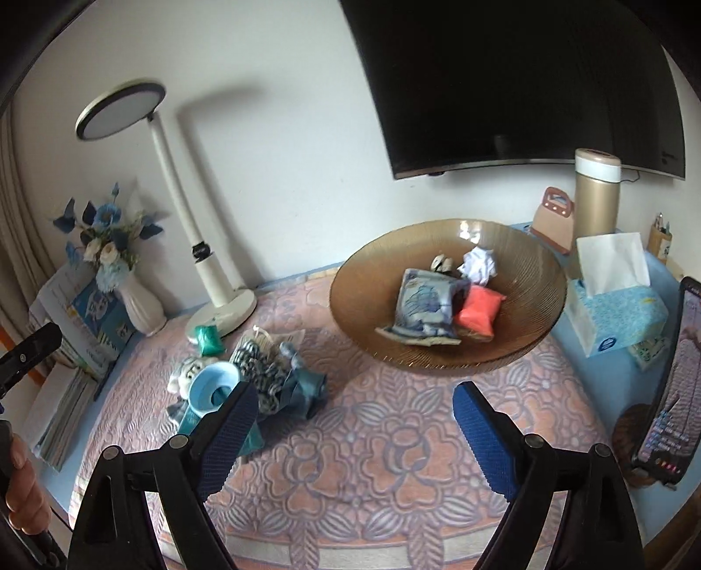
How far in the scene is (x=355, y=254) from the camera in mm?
362

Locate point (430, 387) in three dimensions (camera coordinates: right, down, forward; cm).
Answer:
(7.8, 7.8, 25.8)

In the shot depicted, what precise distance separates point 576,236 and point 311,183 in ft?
1.451

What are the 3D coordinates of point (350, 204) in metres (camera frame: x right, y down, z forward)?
(-0.005, -0.194, 0.468)

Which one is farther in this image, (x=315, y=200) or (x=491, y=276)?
(x=315, y=200)

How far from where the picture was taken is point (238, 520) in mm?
186

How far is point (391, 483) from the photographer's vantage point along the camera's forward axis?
7.64 inches

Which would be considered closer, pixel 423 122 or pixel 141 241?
pixel 423 122

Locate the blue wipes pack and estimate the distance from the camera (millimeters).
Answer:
[423,307], 283 millimeters

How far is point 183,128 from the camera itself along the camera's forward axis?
343 mm

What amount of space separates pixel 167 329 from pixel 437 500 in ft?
2.025

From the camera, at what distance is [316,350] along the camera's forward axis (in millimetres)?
348

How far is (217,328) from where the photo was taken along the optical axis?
1.382 ft

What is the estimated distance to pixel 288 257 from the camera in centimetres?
52.9

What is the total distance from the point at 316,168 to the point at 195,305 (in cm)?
43.7

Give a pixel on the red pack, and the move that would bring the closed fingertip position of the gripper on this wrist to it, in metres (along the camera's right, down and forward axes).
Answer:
(478, 309), offset (0.141, -0.038, 0.157)

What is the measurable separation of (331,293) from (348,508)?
22.5 centimetres

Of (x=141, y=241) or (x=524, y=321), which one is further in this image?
(x=141, y=241)

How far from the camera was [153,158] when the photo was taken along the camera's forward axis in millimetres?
366
